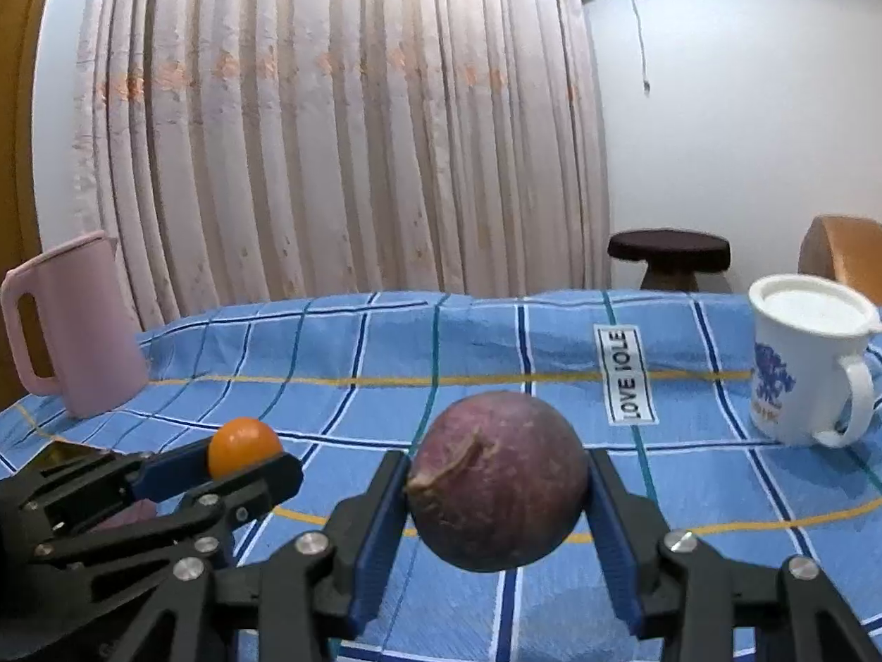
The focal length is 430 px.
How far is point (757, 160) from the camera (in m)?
1.837
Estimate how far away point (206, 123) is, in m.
0.865
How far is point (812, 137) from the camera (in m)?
1.580
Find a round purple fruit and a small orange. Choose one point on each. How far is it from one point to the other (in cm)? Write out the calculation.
Round purple fruit: pixel (496, 487), depth ≈ 9.0 cm
Small orange: pixel (241, 443), depth ≈ 14.8 cm
Difference across the image ≈ 10.1 cm
Depth difference = 14.8 - 9.0 = 5.8 cm
Straight-line distance = sqrt(difference across the image^2 + depth difference^2) = sqrt(10.1^2 + 5.8^2) = 11.6 cm
